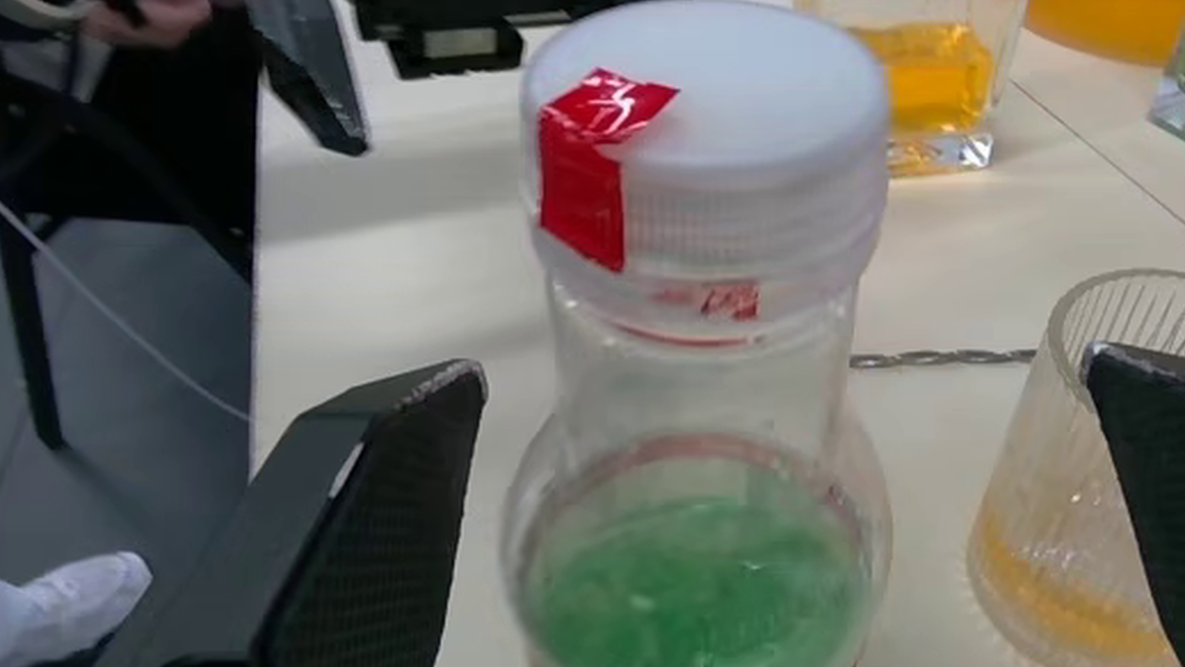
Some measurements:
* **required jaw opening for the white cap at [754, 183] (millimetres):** 36
